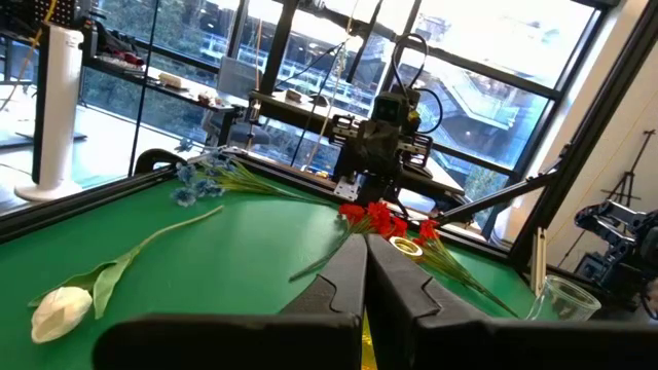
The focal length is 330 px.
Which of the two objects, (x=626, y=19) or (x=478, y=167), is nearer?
(x=626, y=19)

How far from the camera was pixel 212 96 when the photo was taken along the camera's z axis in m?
2.222

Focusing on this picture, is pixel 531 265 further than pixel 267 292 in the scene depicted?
Yes

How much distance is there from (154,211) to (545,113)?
3.733 m

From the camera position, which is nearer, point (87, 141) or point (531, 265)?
point (531, 265)

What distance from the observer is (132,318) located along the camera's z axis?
315 mm

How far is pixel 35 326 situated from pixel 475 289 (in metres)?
0.598

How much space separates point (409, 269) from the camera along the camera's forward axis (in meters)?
0.076

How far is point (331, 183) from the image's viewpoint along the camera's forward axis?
88.7 cm

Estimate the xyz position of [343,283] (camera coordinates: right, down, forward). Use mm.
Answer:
(2, 20, 70)

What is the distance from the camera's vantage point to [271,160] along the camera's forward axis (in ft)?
2.984

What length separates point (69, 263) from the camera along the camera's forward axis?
354 millimetres

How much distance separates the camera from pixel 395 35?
3.095 m

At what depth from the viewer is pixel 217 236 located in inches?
19.82

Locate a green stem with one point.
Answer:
(112,280)

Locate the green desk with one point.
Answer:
[217,258]

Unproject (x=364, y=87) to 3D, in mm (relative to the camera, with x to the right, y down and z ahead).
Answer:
(314, -981, 3253)

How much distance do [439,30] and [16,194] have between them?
3.520 m

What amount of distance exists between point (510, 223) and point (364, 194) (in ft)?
9.486
